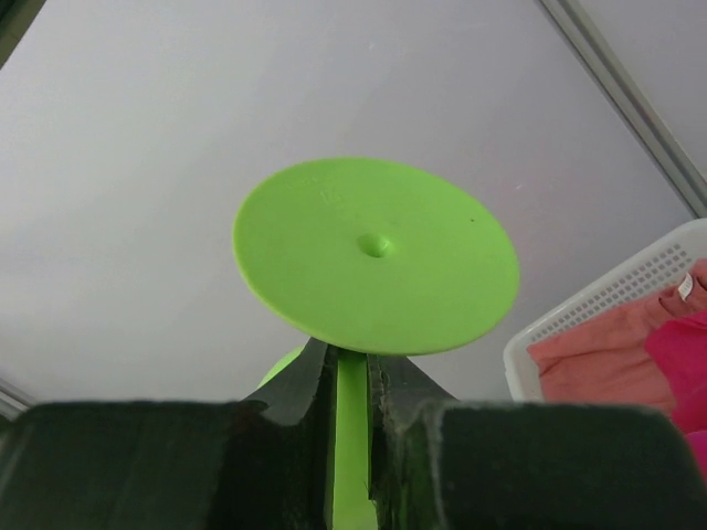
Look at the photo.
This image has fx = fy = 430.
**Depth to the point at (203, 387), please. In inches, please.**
31 inches

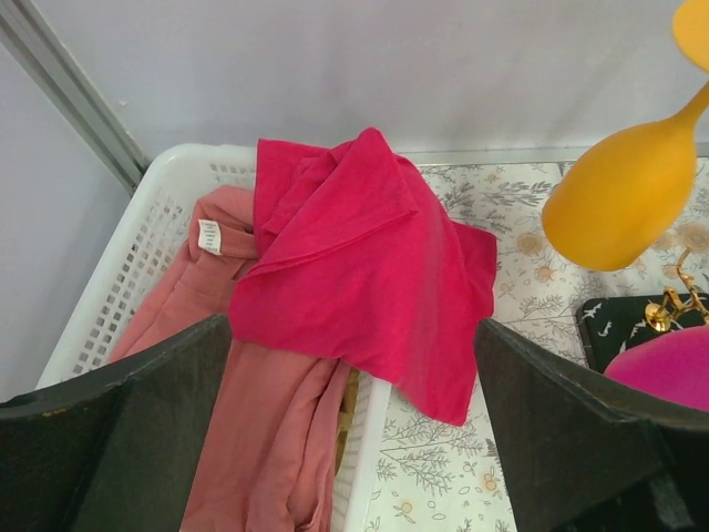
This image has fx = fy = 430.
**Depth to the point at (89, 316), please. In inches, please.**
14 inches

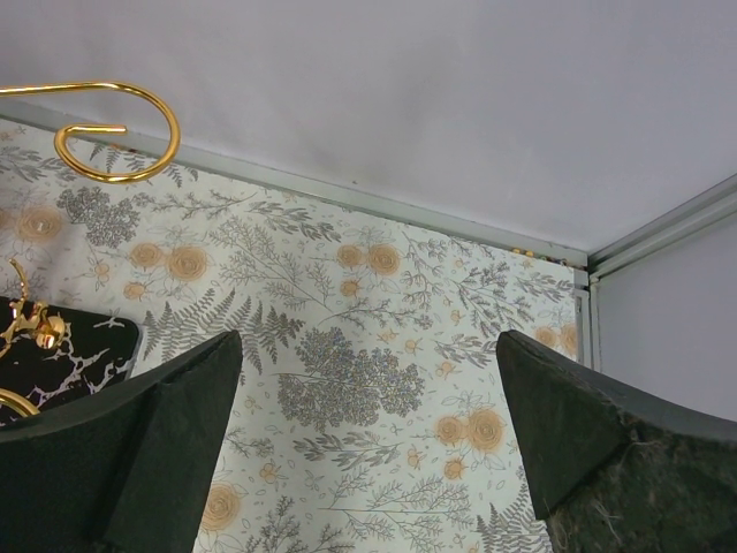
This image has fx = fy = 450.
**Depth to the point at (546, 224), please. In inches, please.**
23 inches

